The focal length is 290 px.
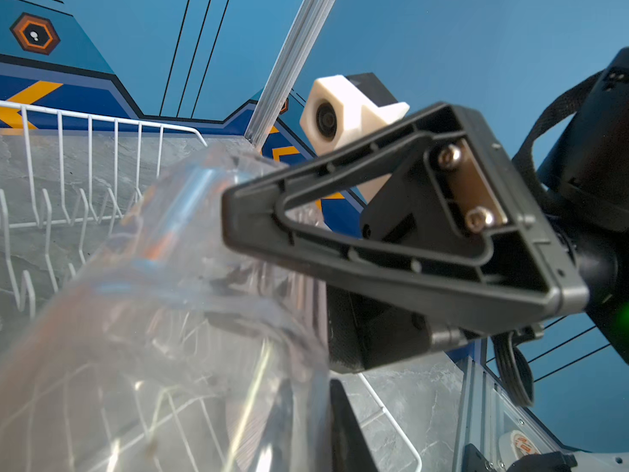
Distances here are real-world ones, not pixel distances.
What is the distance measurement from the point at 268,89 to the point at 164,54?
27.1cm

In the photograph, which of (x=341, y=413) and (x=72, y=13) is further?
(x=72, y=13)

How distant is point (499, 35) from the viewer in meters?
0.490

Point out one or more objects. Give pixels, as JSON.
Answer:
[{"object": "clear glass tumbler", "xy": [160, 335]}]

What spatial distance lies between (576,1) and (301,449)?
66.4cm

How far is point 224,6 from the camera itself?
503mm

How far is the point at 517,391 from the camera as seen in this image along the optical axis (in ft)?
0.462

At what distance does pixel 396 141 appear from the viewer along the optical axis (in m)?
0.092

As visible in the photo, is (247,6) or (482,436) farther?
(247,6)

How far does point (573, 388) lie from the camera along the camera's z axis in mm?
568

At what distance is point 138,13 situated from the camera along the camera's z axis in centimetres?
41.7

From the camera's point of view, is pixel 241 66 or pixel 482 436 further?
pixel 241 66

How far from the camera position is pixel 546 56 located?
0.468 m

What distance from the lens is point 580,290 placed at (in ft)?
0.257

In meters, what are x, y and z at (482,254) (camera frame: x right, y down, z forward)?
(0.042, 0.004, 0.073)

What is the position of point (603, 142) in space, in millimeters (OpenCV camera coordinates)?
(118, -36, 118)

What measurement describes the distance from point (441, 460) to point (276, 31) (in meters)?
0.789
